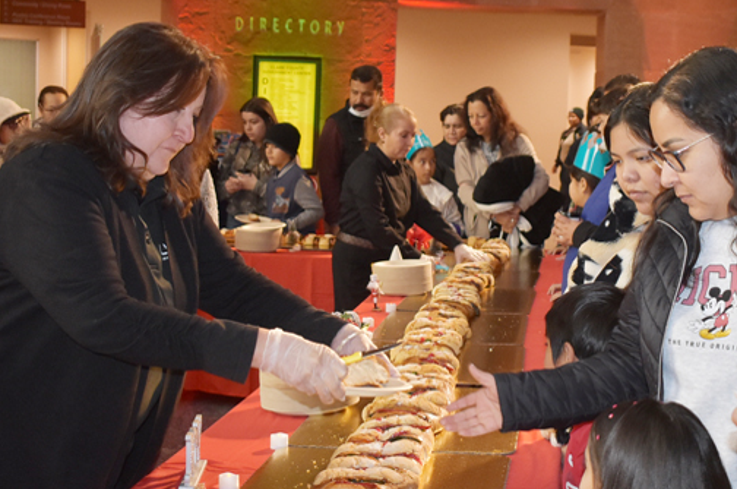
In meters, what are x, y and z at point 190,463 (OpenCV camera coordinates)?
(-0.37, 0.46, 2.07)

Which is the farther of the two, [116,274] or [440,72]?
[440,72]

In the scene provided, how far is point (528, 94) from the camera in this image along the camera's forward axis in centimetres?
1172

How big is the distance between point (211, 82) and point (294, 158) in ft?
14.6

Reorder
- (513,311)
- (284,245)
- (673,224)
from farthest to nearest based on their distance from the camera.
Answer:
(284,245) > (513,311) > (673,224)

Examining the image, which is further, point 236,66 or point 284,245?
point 236,66

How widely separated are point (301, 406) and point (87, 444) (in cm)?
69

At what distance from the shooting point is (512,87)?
11719 millimetres

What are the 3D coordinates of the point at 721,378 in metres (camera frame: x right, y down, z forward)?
(0.64, 0.24, 1.72)

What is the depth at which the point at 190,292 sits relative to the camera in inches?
93.5

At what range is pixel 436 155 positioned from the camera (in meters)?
7.45

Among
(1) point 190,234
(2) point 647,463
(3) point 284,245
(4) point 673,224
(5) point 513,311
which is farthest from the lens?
(3) point 284,245

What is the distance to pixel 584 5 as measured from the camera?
10.5m

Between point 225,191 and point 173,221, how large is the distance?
464cm

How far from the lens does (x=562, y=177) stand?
719 centimetres

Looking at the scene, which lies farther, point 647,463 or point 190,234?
point 190,234

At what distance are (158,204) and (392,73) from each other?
8.35m

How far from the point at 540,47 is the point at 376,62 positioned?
7.88ft

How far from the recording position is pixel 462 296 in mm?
3899

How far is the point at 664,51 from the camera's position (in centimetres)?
1045

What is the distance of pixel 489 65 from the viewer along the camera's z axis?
11.7 metres

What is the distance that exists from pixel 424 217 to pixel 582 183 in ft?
4.63

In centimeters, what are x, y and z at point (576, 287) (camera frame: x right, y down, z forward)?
(59, 12, 274)
